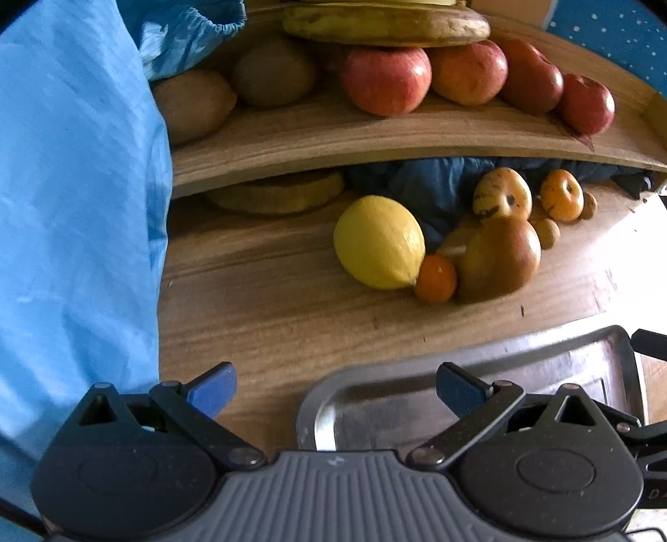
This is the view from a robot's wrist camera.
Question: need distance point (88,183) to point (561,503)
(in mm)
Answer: 199 millimetres.

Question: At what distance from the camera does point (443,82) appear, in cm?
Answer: 19 centimetres.

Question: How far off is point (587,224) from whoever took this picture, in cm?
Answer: 25 centimetres.

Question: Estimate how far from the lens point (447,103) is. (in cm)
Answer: 21 centimetres.

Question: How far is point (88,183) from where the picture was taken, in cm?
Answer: 11 centimetres.

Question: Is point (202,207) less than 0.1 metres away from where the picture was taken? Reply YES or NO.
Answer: NO.

